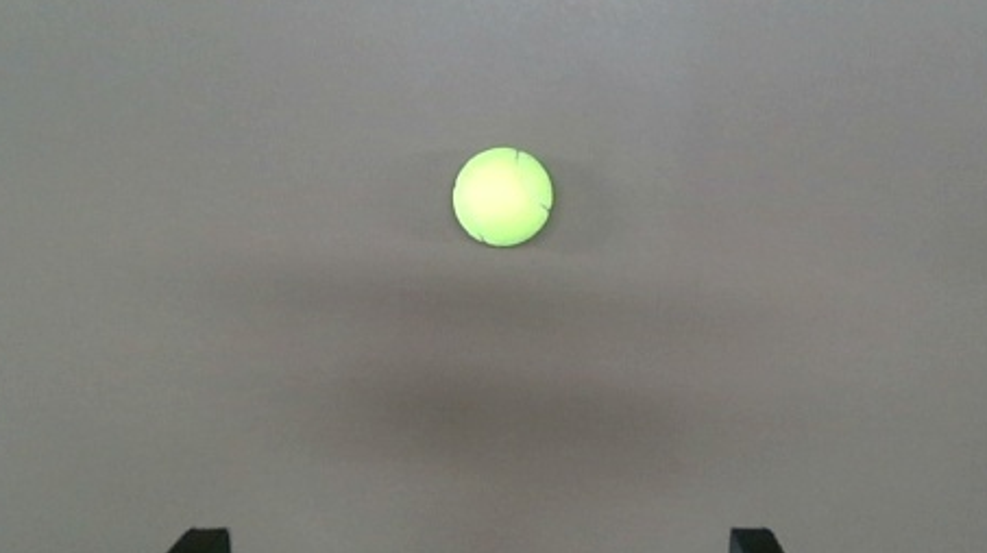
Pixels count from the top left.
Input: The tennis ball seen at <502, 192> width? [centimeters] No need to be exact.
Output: 7 cm
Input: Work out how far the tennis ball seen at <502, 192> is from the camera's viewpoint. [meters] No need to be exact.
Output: 0.56 m
